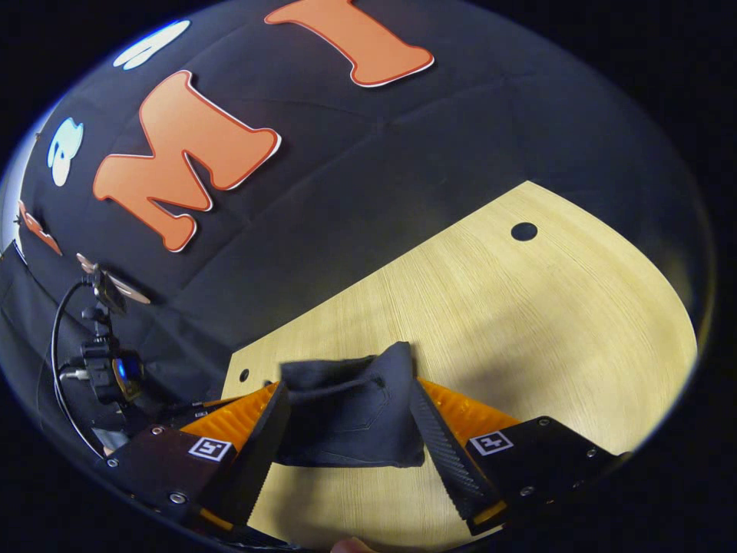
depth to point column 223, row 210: 379 millimeters
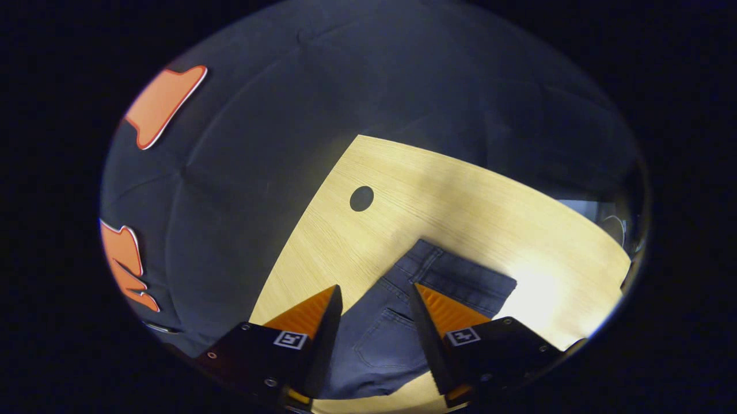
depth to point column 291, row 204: 382 millimeters
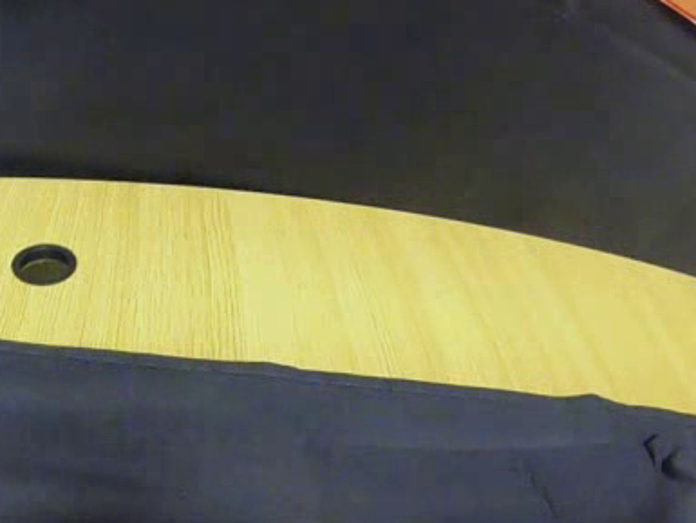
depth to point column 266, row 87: 494 millimeters
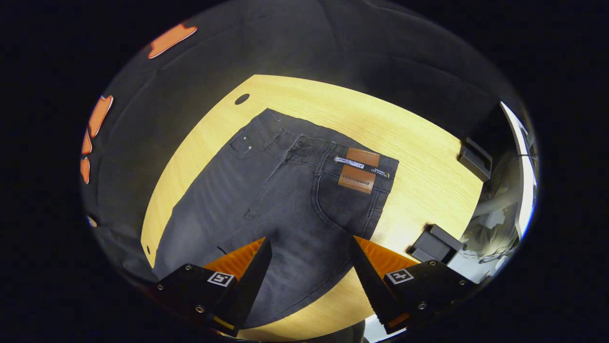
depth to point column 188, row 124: 389 millimeters
